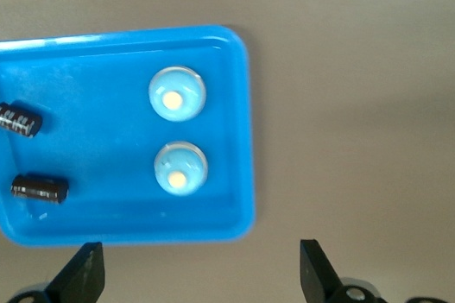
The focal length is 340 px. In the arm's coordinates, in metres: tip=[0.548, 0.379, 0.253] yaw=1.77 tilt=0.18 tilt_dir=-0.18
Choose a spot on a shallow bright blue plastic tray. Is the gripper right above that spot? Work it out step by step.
Shallow bright blue plastic tray: at (244, 133)
Spot straight below the gripper: (226, 117)
Gap right in the picture ≈ 0.022 m
Gap up in the picture ≈ -0.013 m
Picture right, in the arm's axes = (cos(yaw), sin(yaw)) = (cos(1.77), sin(1.77)) = (-0.198, 0.980)
Picture up, in the arm's axes = (-sin(yaw), cos(yaw)) = (-0.980, -0.198)
Move = gap right · picture right + gap up · picture up = 0.022 · (-0.198, 0.980) + (-0.013) · (-0.980, -0.198) = (0.008, 0.024) m
New position = tip + move = (0.548, 0.379) + (0.008, 0.024) = (0.556, 0.403) m
Length of the move = √(0.008² + 0.024²) = 0.025 m
Lined up (within 0.02 m)? 0.025 ≥ 0.02, so no
